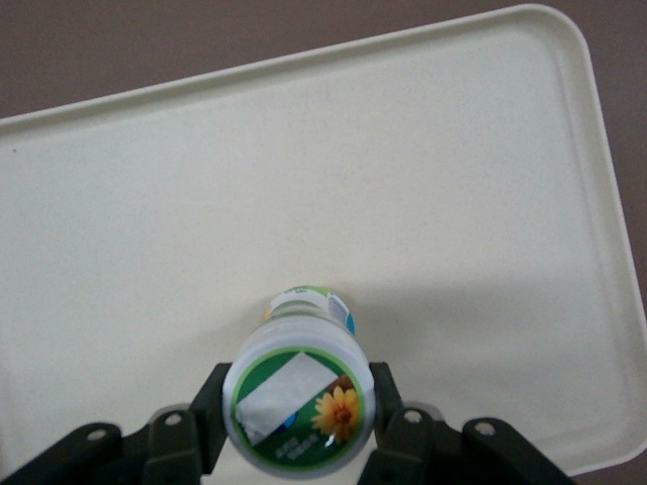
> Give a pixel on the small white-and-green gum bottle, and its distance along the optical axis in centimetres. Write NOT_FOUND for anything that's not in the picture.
(300, 399), 13.1 cm
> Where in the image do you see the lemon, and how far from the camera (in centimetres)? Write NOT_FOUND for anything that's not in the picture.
NOT_FOUND
